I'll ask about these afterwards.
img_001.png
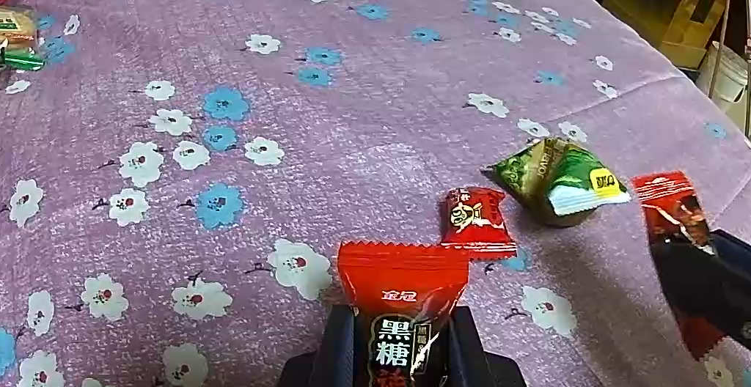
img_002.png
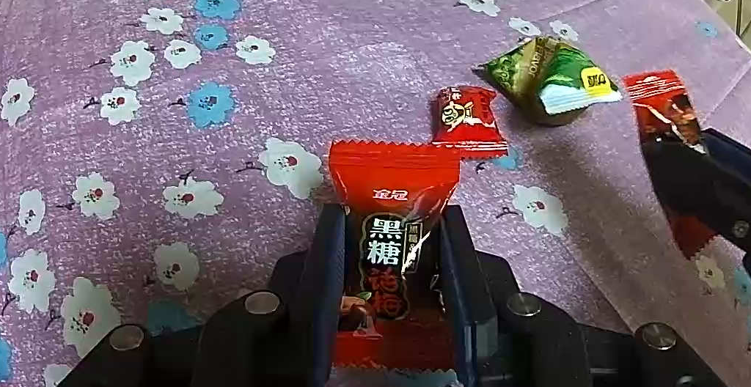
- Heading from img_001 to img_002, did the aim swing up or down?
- Down
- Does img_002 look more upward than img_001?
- No
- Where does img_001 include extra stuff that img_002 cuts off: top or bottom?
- Top
